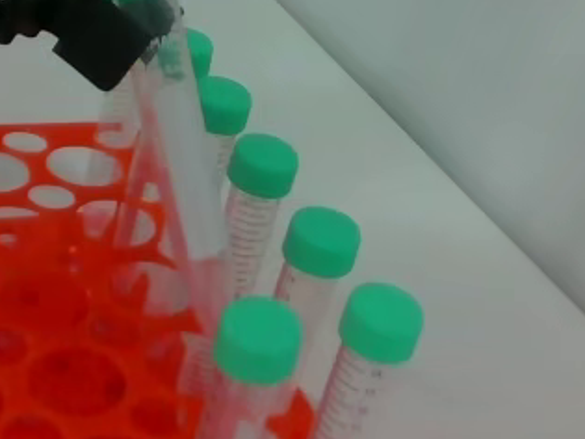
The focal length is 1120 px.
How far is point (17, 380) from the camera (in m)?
0.33
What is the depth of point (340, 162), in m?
0.57
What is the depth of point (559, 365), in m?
0.47
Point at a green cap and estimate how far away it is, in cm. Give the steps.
Position in the image: (383, 315)
Endpoints: (346, 309), (419, 337)
Size in the image = sqrt((419 - 346)^2 + (337 - 309)^2) = 78 px
True size ≈ 1.9 cm
Depth = focal length * true size / size in the image = 1120 * 1.9 / 78 = 27.3 cm
